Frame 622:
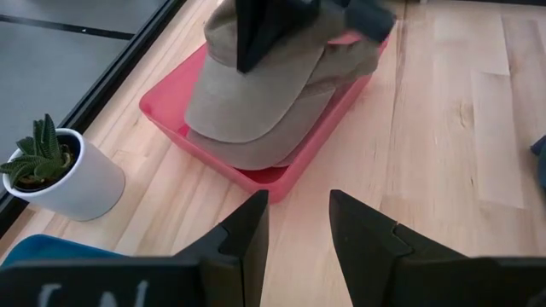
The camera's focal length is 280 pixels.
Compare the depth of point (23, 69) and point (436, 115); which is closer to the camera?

Point (436, 115)

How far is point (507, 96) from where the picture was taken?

Roughly 346 mm

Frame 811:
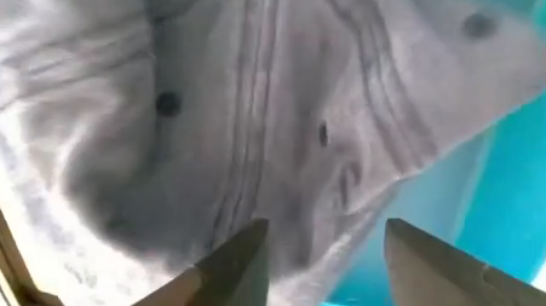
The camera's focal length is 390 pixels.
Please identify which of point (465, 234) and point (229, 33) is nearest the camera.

Point (229, 33)

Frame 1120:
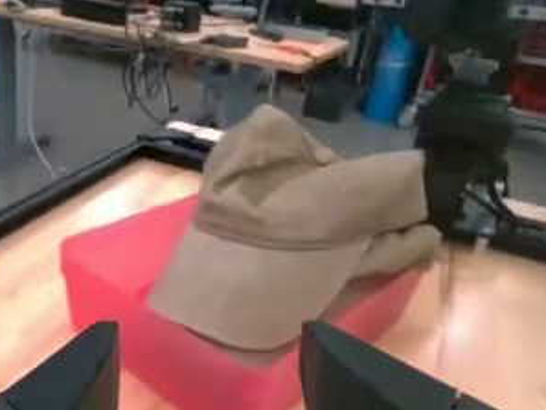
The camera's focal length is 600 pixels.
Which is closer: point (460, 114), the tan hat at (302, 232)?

The tan hat at (302, 232)

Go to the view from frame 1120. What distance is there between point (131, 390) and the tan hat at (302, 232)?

Roughly 160 mm

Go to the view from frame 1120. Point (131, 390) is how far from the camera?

Roughly 384 mm

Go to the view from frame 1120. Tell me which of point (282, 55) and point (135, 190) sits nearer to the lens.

Point (135, 190)

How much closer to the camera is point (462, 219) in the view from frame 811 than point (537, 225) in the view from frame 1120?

562 mm

